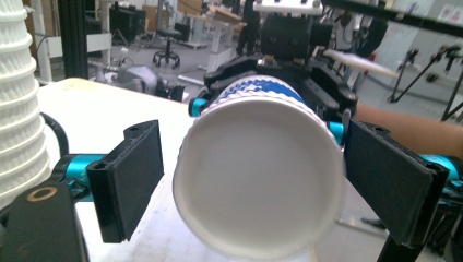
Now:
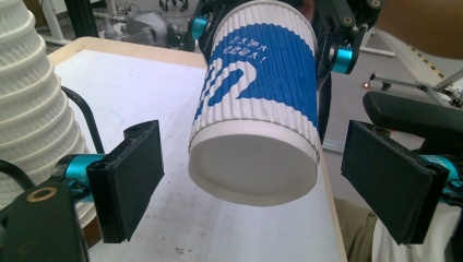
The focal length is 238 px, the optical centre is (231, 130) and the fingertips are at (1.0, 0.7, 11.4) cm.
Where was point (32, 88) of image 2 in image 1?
[8, 105]
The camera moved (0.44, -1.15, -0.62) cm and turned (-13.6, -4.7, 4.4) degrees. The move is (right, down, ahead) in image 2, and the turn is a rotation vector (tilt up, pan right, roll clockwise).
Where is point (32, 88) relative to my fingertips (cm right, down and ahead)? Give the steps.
Same point in image 1: (8, 105)
Lens distortion: small
With the camera's turn undone = (8, 105) rotated by (13.6, 4.7, -4.4) degrees = (30, 66)
Parallax in y = 66 - 88 = -22 px
Pixels from centre = 66 - 130 = -64 px
Depth = (focal length × move down - pixels from centre × move ahead) / parallax = (238 × (-1.15) - (-64) × (-0.62)) / (-22) = (-273.7 - 39.68) / (-22) = -313.38 / (-22) = 14.2 cm
Right of the camera = (x - centre x) × depth / focal length = (32 - 231) × 14.2 / 238 = -11.9 cm
Down from the camera = (y - centre y) × depth / focal length = (88 - 130) × 14.2 / 238 = -2.5 cm
From the fingertips = (right, down, depth) - fingertips = (-11.9, -2.5, 14.2) - (1.0, 0.7, 11.4) = (-12.9, -3.2, 2.8) cm
Is that point where the fingertips would close? no
